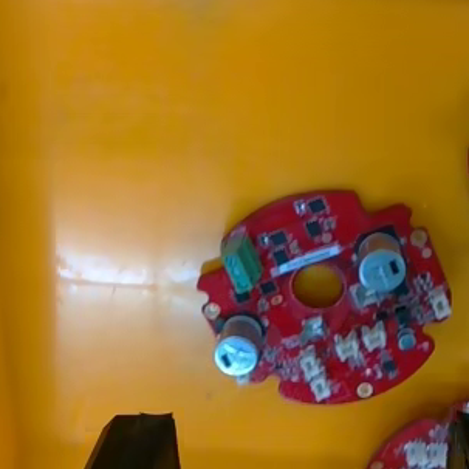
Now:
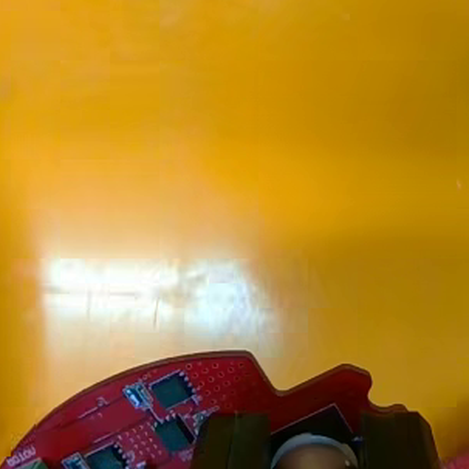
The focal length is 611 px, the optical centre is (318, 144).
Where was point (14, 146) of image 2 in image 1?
[61, 164]
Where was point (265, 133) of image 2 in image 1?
[270, 162]
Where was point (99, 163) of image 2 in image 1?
[131, 180]
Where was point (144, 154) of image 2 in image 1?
[169, 174]
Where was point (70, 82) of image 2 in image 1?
[113, 115]
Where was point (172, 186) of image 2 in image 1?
[190, 201]
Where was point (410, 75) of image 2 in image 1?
[388, 121]
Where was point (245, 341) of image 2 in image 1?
hidden
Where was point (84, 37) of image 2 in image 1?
[128, 81]
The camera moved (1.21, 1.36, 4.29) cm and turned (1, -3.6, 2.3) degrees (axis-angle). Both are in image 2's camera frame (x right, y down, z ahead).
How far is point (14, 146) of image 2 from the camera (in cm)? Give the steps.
In image 1: (61, 164)
Lens distortion: small
With the camera's turn undone = (61, 164) rotated by (-1, 3.6, -2.3) degrees = (106, 183)
Shift in x = 106 - 14 = 92 px
Pixels from centre = 106 - 318 = -212 px
Depth = (focal length · move right - pixels from centre · move ahead) / shift = (611 · 1.21 - (-212) · 4.29) / 92 = (739.31 - (-909.48)) / 92 = 1648.79 / 92 = 17.9 cm
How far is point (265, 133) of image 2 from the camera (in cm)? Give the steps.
In image 1: (270, 162)
Lens distortion: small
With the camera's turn undone = (270, 162) rotated by (-1, 3.6, -2.3) degrees = (309, 174)
Shift in x = 309 - 265 = 44 px
Pixels from centre = 309 - 318 = -9 px
Depth = (focal length · move right - pixels from centre · move ahead) / shift = (611 · 1.21 - (-9) · 4.29) / 44 = (739.31 - (-38.61)) / 44 = 777.92 / 44 = 17.7 cm
